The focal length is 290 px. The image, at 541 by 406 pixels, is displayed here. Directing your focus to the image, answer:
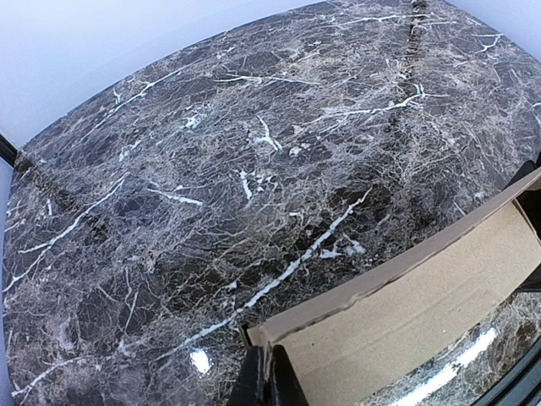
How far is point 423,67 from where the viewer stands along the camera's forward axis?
385mm

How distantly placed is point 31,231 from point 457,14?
0.97m

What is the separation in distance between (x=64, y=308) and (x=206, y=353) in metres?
0.20

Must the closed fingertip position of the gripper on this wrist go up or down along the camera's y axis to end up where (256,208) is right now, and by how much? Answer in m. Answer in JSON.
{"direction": "up", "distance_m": 0.050}

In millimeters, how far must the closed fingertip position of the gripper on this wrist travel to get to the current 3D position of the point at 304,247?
188

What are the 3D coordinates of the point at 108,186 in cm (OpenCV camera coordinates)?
(-21.5, -2.5, 36.4)

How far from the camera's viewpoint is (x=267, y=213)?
0.30 meters

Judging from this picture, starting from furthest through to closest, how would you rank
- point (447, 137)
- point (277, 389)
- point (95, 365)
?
1. point (447, 137)
2. point (95, 365)
3. point (277, 389)

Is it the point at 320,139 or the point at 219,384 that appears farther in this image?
the point at 320,139

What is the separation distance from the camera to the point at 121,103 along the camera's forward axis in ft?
1.51

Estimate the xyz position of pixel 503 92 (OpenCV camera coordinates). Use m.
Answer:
(0.392, -0.182, 0.336)

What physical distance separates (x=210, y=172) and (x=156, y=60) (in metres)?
0.38

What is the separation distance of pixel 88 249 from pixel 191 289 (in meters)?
0.16

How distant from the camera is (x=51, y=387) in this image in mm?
233

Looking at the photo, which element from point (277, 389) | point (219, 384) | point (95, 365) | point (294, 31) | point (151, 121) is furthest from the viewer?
point (294, 31)

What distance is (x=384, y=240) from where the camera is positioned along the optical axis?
26.5 cm

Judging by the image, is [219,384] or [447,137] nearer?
[219,384]

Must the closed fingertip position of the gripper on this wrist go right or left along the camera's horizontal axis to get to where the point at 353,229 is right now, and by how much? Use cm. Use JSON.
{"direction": "right", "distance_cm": 8.7}

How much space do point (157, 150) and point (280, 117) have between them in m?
0.17

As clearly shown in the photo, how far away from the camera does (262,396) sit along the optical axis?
0.06 m

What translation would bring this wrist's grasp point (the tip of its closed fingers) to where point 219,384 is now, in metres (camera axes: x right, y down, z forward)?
(-0.042, 0.107, 0.131)

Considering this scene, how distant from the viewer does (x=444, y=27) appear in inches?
17.53

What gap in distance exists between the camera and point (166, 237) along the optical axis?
1.012ft

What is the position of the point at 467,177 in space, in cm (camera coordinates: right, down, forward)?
(23.7, -3.2, 28.0)

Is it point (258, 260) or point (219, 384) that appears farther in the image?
point (258, 260)

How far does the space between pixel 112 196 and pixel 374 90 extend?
1.277 ft

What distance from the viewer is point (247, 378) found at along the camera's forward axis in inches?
2.71
